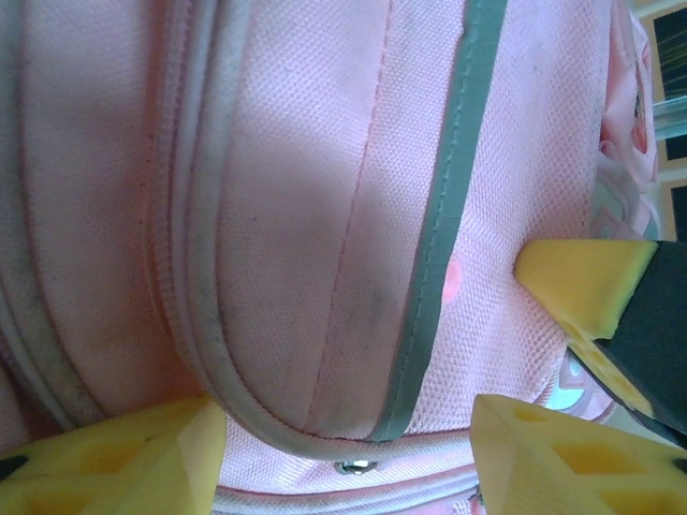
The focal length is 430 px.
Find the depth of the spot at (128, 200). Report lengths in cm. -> 7.9
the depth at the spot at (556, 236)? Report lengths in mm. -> 150
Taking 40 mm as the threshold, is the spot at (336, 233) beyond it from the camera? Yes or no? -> Yes
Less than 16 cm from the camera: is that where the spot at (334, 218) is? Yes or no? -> Yes
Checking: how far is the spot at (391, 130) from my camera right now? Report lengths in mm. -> 97
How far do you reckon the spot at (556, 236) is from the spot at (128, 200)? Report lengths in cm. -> 13.6
